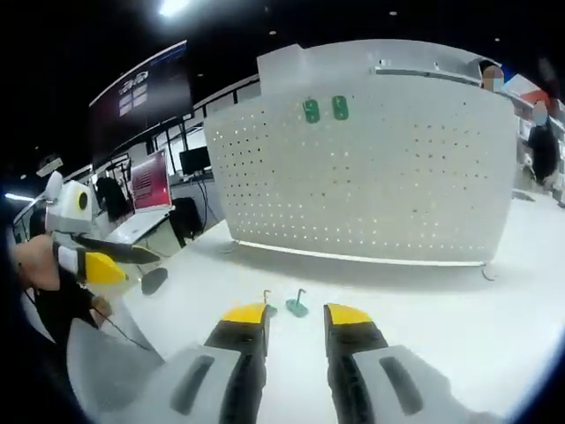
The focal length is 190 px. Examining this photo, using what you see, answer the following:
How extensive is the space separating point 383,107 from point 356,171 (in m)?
0.128

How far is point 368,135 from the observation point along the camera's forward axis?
27.8cm

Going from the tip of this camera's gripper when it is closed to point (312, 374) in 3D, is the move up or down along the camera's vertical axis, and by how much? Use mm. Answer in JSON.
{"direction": "down", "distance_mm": 155}

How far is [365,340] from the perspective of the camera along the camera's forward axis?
6.1cm

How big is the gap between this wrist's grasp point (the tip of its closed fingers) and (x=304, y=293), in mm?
224

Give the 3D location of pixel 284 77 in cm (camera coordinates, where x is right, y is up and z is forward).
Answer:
(-15.1, 215.2, 228.9)

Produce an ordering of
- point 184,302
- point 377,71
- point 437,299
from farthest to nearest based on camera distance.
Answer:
point 377,71 → point 184,302 → point 437,299

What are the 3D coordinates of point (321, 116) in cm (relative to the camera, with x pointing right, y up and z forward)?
(4.8, 17.8, 29.4)

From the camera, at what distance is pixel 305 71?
218.9 centimetres

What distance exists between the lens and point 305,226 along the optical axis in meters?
0.412

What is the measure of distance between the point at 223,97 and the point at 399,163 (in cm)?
465.3

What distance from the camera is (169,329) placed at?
255mm

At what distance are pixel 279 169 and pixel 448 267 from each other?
434mm

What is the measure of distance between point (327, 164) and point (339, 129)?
7.0 cm

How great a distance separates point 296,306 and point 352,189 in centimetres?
23.5

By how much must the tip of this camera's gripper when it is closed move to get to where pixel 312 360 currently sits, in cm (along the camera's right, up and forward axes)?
(1.4, -14.6, 7.7)

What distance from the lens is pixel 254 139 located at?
0.367 meters

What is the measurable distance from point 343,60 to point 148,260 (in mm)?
3091

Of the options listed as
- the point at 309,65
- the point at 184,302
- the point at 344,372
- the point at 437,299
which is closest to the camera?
the point at 344,372

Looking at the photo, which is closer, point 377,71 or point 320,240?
point 320,240

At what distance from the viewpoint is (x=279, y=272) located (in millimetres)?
402

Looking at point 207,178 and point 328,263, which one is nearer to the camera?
point 328,263

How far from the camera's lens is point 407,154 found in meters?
0.262

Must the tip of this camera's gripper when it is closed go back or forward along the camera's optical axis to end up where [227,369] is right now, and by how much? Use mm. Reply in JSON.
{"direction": "back", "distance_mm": 84}

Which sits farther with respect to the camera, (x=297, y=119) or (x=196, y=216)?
(x=196, y=216)

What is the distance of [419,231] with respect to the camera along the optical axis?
308mm

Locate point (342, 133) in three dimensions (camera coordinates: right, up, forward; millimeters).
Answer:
(83, 145, 295)
